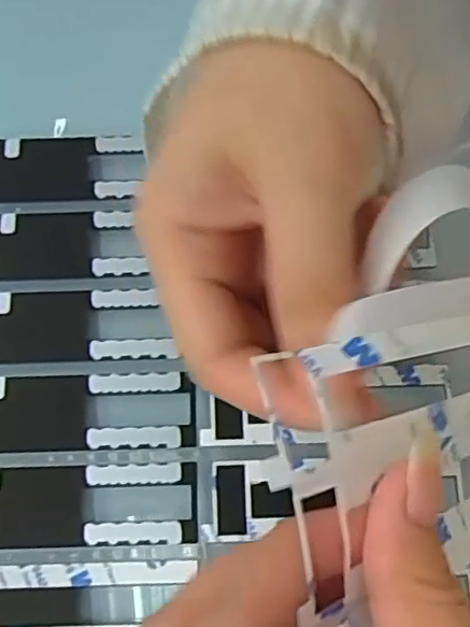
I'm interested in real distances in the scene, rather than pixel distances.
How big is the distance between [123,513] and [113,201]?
0.393 feet

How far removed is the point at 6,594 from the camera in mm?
216

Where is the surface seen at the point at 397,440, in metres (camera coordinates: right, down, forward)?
(0.037, 0.029, 0.149)

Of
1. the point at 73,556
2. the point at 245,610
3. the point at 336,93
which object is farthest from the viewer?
the point at 73,556

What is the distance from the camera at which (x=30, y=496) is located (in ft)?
0.74

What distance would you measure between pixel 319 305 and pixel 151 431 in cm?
10.2

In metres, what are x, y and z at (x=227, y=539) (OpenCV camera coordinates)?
(-0.003, 0.078, 0.221)

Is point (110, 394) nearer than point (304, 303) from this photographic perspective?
No

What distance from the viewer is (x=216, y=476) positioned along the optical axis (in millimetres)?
228

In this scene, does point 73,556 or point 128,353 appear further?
point 128,353

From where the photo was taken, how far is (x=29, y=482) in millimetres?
228

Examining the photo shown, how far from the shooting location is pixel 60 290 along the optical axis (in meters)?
0.25

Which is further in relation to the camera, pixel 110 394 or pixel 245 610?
pixel 110 394

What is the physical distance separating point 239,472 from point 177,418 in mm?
29

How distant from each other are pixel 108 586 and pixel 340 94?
0.17 metres

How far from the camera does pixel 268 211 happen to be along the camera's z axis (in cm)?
15.6

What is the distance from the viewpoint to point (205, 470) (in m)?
0.23

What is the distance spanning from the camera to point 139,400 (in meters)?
0.24

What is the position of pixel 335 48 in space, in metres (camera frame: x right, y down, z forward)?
(0.023, -0.060, 0.154)

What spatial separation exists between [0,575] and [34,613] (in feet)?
0.06

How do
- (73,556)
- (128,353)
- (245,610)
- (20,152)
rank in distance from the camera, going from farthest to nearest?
(20,152) → (128,353) → (73,556) → (245,610)

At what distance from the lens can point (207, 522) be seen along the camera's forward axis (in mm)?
223

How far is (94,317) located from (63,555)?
8.5cm
